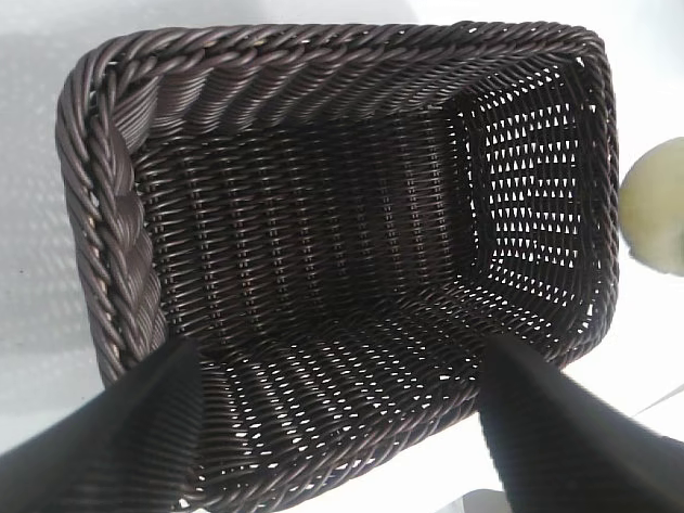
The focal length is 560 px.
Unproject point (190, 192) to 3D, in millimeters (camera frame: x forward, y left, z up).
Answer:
(288, 78, 33)

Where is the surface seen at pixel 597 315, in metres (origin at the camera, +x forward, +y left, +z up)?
(0.315, -0.143, -0.033)

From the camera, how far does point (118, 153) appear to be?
0.20 meters

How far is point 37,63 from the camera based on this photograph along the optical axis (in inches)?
10.17

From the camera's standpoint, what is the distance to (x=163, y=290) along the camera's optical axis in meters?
0.28

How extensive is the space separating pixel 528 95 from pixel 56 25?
0.817 feet

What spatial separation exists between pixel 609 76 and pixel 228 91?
204 millimetres

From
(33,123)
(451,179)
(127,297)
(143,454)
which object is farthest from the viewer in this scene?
(451,179)

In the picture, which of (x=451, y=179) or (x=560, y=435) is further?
(x=451, y=179)

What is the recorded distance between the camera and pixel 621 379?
512 millimetres

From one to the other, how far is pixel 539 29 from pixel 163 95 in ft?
0.60

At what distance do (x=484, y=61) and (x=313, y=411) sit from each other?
0.19 m

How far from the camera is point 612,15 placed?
17.92 inches

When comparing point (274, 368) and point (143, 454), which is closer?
point (143, 454)

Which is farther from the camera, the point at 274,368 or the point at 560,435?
the point at 274,368

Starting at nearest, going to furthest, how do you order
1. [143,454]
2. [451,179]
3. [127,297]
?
[143,454] → [127,297] → [451,179]

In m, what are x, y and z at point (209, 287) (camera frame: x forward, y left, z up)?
(0.297, 0.070, -0.017)

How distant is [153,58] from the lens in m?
0.19

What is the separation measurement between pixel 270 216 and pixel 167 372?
0.708 ft

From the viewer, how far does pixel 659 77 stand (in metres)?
0.50

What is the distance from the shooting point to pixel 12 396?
26.8cm

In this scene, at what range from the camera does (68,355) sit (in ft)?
0.91
